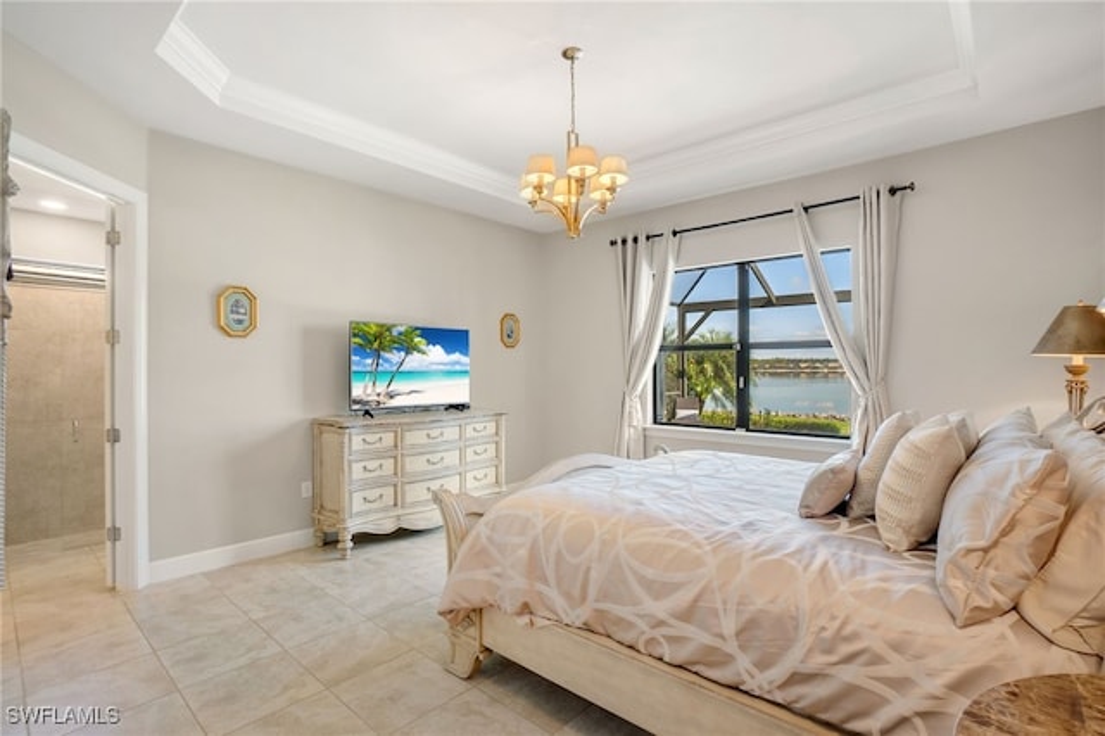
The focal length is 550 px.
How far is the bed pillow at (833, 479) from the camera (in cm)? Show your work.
Edges: (847, 449), (815, 518)
True size ≈ 27.3 cm
Size in the image = √((847 − 815)² + (518 − 449)²) = 76 px
Distance from the camera = focal length × true size / size in the image = 550 × 27.3 / 76 = 197.6 cm
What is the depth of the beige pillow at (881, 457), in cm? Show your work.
Edges: (902, 411), (852, 519)
True size ≈ 43.4 cm
Size in the image = √((902 − 852)² + (519 − 411)²) = 119 px
Distance from the camera = focal length × true size / size in the image = 550 × 43.4 / 119 = 200.6 cm
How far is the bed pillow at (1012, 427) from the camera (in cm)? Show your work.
Edges: (977, 446), (1046, 445)
True size ≈ 24.9 cm
Size in the image = √((1046 − 977)² + (446 − 445)²) = 69 px
Distance from the camera = focal length × true size / size in the image = 550 × 24.9 / 69 = 198.5 cm
